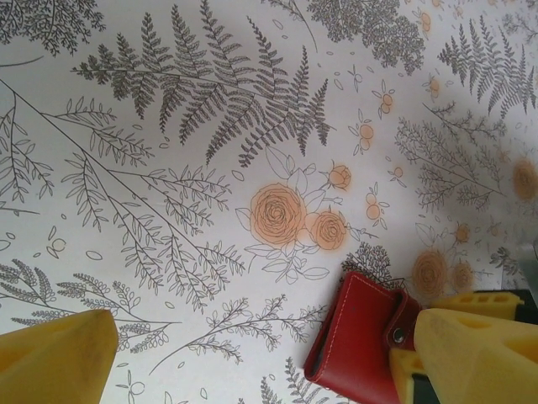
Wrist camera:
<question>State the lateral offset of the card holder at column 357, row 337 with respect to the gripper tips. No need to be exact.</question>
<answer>Right 5 centimetres.</answer>
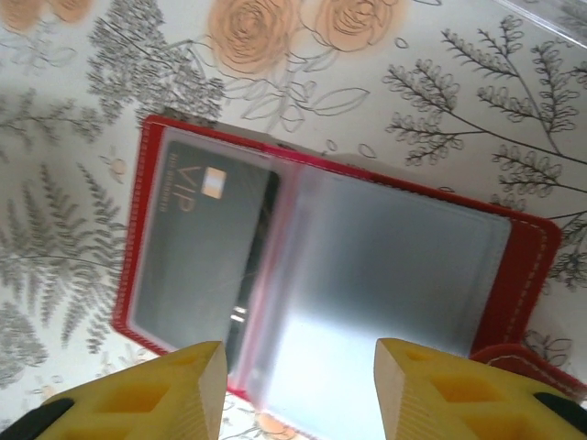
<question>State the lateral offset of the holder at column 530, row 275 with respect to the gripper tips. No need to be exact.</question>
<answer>Right 7 centimetres.</answer>
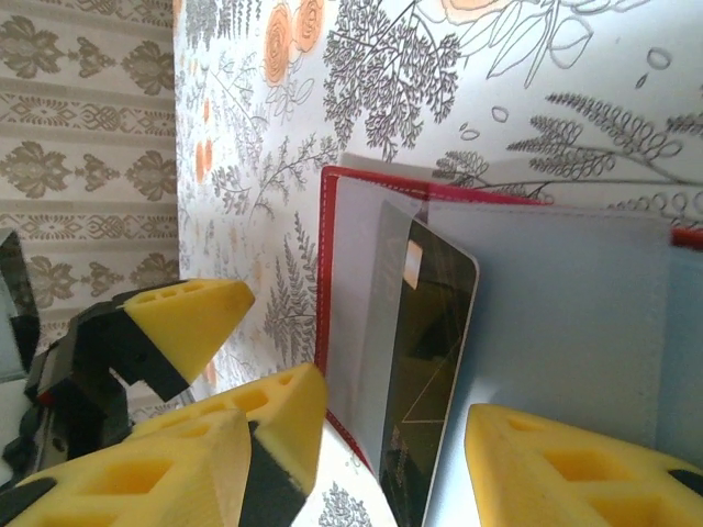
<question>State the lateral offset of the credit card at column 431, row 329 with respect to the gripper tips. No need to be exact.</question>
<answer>Right 2 centimetres.</answer>
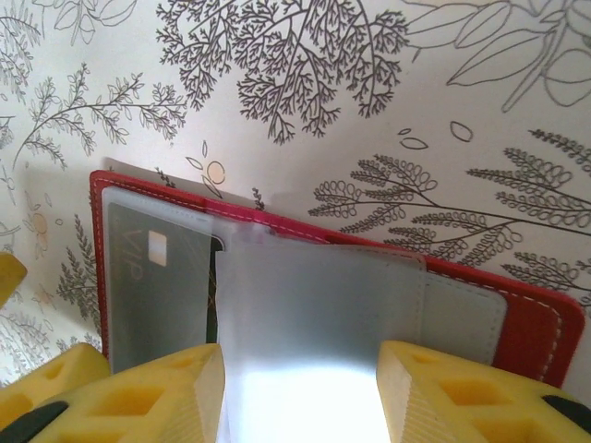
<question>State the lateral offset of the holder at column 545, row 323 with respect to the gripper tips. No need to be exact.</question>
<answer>Right 5 centimetres.</answer>
